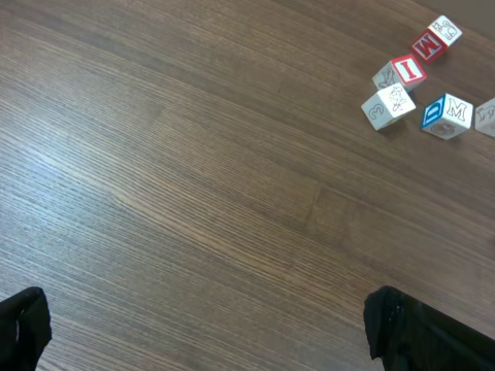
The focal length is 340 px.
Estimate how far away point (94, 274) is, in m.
0.255
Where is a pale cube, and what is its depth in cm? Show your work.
Location: (390, 104)
Edges: (378, 92), (396, 119)
Span in pixels = sqrt((396 - 378)^2 + (119 - 92)^2) = 32 px
True span ≈ 3.1 cm
Distance from the camera = focal length * true span / span in pixels = 340 * 3.1 / 32 = 32.9 cm
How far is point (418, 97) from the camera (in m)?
0.359
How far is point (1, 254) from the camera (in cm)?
24.8
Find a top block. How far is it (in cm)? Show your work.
Location: (442, 32)
Edges: (425, 30), (445, 49)
Span in pixels = sqrt((445 - 425)^2 + (49 - 30)^2) = 28 px
True span ≈ 2.9 cm
Distance from the camera = focal length * true span / span in pixels = 340 * 2.9 / 28 = 35.2 cm
